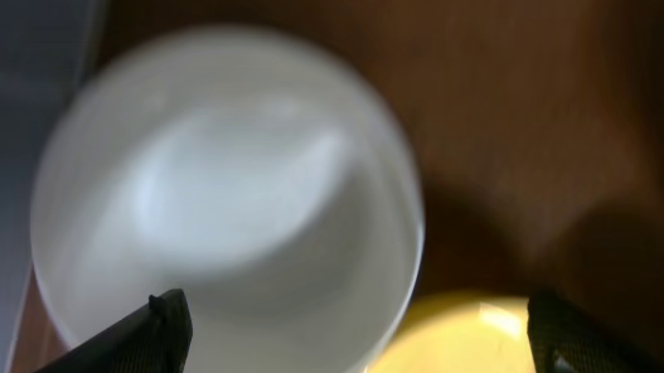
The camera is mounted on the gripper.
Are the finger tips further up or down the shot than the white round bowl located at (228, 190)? Down.
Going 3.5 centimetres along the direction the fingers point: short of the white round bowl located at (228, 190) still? Yes.
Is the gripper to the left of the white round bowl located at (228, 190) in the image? No.
